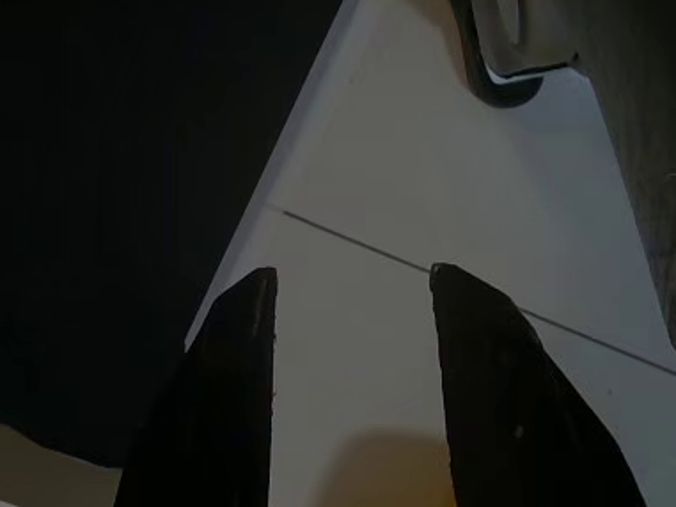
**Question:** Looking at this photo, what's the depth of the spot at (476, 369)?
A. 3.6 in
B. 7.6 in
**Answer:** A

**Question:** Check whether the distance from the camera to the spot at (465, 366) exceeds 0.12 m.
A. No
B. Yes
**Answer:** A

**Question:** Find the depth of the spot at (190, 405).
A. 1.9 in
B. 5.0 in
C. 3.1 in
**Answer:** C

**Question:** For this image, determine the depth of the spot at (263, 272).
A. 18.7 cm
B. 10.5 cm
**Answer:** B

